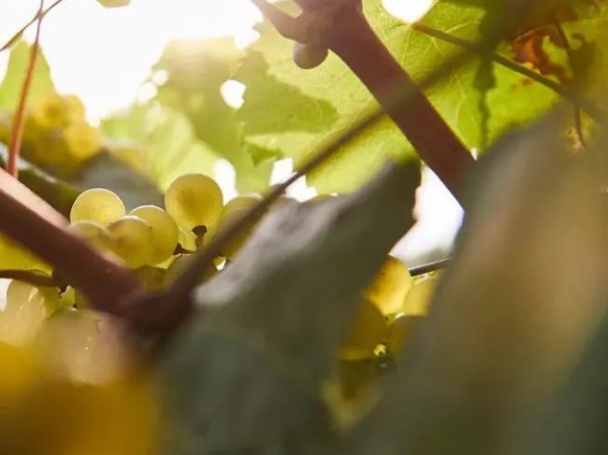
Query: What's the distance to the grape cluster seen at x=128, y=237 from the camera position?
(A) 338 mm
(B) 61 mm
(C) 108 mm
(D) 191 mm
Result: A
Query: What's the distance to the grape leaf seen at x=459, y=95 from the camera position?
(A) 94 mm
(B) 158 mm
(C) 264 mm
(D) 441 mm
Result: D
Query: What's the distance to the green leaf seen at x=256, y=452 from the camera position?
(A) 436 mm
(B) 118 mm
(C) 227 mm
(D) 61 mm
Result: C
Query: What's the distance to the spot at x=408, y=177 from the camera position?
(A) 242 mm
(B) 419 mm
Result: A
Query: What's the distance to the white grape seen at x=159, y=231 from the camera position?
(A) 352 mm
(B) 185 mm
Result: A
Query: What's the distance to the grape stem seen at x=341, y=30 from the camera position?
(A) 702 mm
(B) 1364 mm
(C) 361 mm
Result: C
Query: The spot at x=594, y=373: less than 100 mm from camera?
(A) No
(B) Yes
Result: A
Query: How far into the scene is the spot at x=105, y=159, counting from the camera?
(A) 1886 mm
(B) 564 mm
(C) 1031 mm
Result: B
